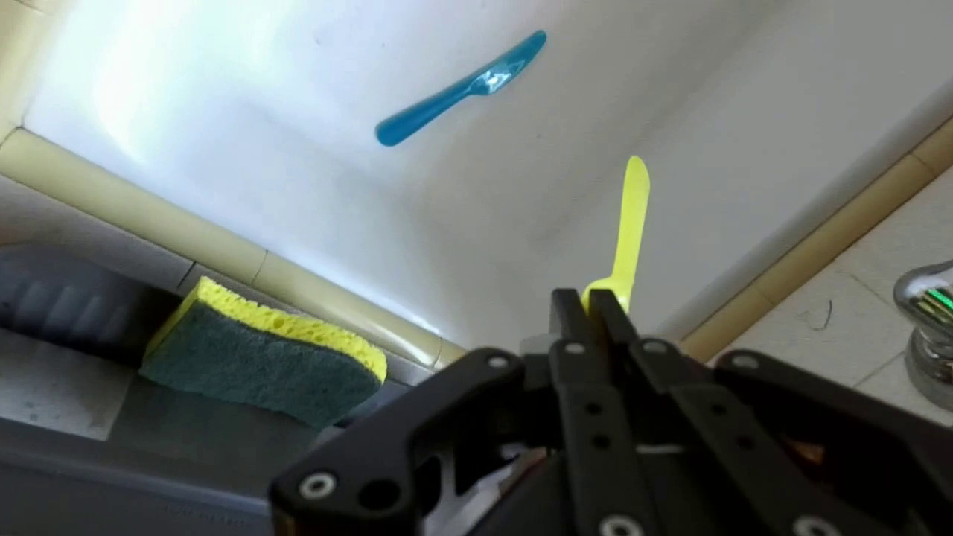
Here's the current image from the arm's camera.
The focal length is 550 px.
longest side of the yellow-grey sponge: 5 inches
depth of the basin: 22 inches
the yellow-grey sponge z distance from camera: 12 inches
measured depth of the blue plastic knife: 19 inches
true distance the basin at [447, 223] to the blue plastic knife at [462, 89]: 5 inches
